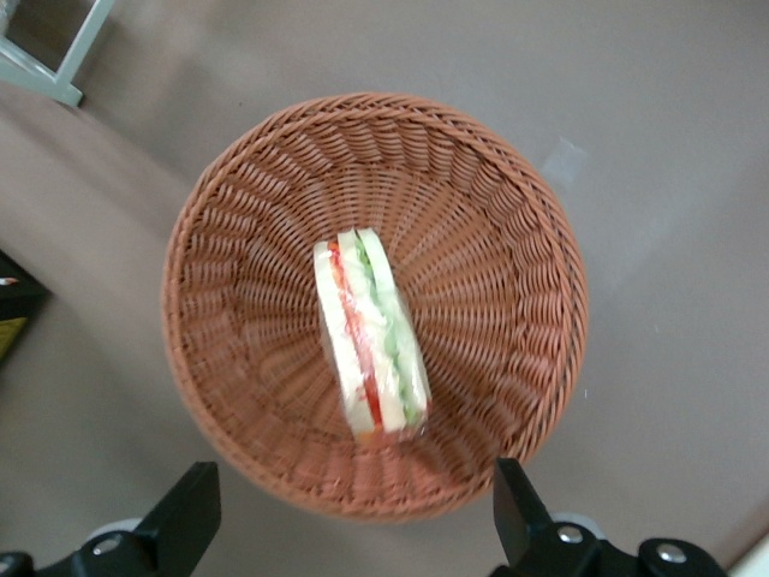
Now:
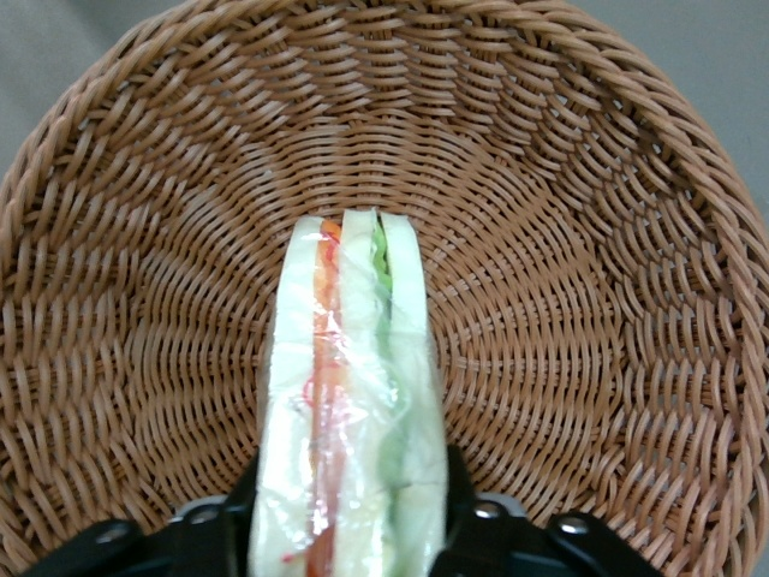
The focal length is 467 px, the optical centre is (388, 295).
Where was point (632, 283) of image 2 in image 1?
[506, 227]
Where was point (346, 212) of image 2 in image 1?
[338, 234]
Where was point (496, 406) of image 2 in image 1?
[448, 316]
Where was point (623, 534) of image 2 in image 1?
[528, 365]
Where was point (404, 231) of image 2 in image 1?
[371, 237]
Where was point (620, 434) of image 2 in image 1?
[522, 313]
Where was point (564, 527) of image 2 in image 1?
on the gripper
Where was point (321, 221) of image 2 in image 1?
[326, 244]
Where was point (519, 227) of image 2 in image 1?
[436, 212]
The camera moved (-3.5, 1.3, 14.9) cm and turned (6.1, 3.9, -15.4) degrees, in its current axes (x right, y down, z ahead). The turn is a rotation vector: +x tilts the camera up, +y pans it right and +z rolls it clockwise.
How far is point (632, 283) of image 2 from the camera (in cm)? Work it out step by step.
In image 1: (506, 227)
Lens distortion: small
Corrected for the turn = (506, 227) rotated by (-6.1, -3.9, 15.4) degrees = (479, 306)
Disparity in x = 479 − 632 = -153 px
Pixels from centre = 479 − 388 = 91 px
Depth = (focal length × move right − pixels from centre × move ahead) / disparity = (467 × (-3.5) − 91 × 14.9) / (-153) = (-1634.5 − 1355.9) / (-153) = -2990.4 / (-153) = 19.5 cm
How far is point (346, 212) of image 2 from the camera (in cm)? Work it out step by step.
In image 1: (338, 234)
Lens distortion: small
Corrected for the turn = (338, 234) rotated by (-6.1, -3.9, 15.4) degrees = (318, 268)
Disparity in y = 268 − 212 = 56 px
Pixels from centre = 268 − 295 = -27 px
Depth = (focal length × move down − pixels from centre × move ahead) / disparity = (467 × 1.3 − (-27) × 14.9) / 56 = (607.1 − (-402.3)) / 56 = 1009.4 / 56 = 18.0 cm
